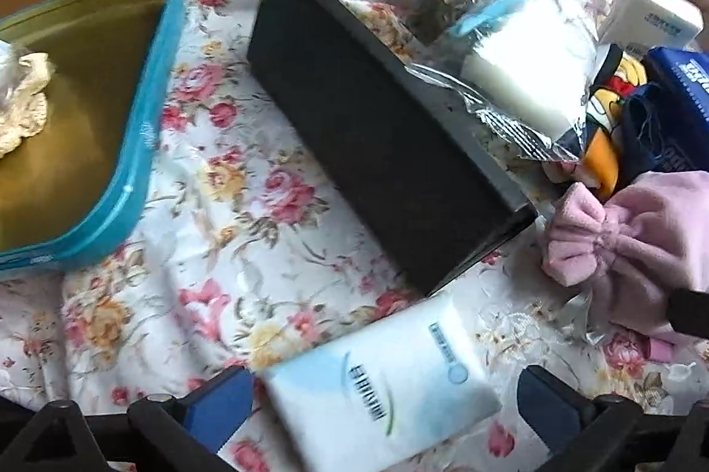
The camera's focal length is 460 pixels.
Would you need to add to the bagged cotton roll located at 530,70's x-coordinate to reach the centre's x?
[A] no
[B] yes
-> [A]
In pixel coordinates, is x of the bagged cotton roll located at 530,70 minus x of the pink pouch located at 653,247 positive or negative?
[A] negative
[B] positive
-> [A]
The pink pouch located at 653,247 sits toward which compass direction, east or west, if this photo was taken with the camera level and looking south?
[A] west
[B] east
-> [A]
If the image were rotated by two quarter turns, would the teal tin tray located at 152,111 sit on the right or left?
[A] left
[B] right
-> [B]
